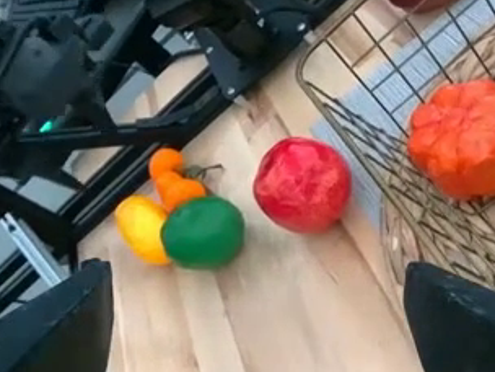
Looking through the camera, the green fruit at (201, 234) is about 493 millimetres away.
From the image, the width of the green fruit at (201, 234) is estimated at 79 millimetres.
